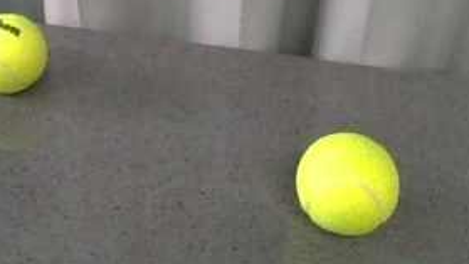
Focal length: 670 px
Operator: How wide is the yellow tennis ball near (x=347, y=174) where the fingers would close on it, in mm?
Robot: About 66 millimeters.
